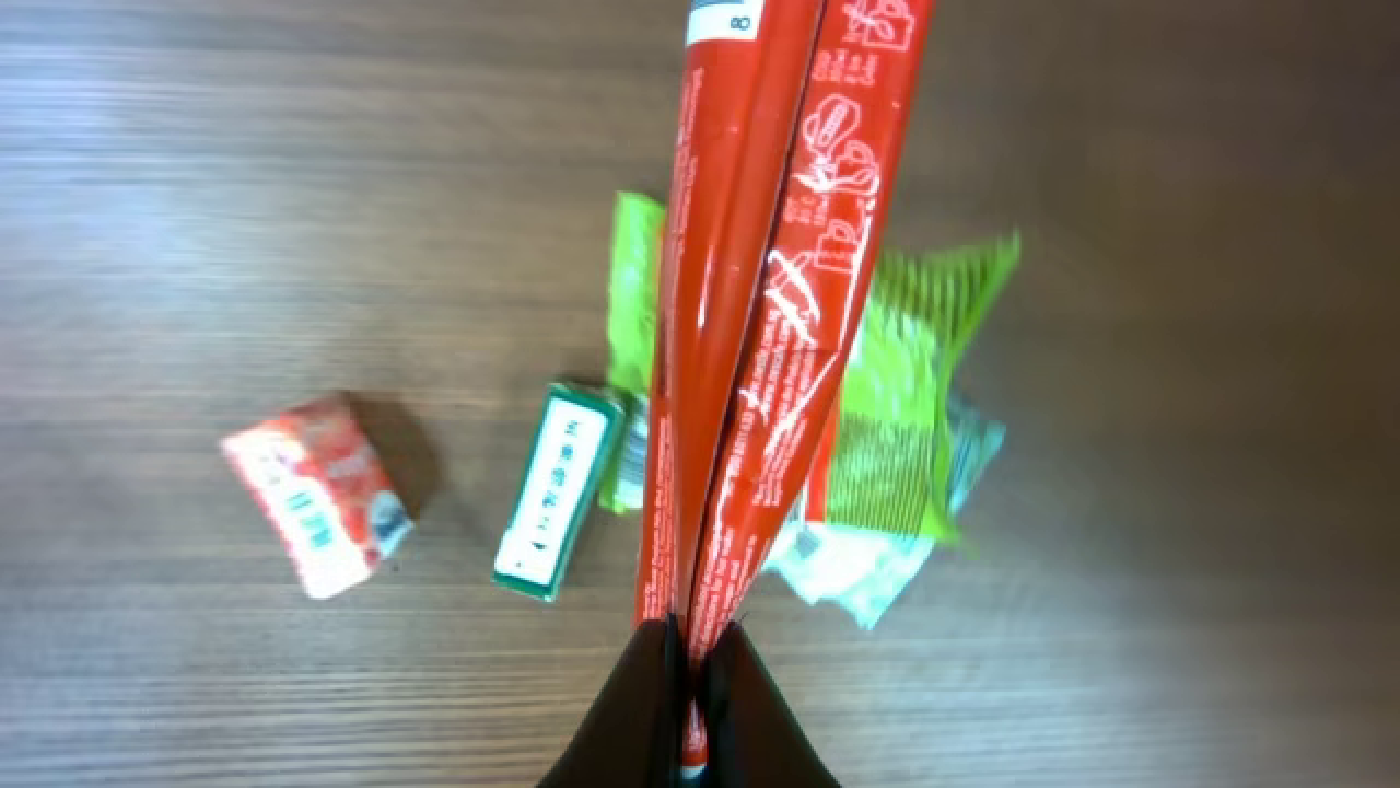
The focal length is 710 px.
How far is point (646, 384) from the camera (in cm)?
32.0
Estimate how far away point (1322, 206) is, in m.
0.349
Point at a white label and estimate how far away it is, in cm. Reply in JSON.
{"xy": [576, 425], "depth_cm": 30.3}
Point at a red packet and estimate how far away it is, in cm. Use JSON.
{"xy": [302, 458], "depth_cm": 27.0}
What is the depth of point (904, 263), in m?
0.275
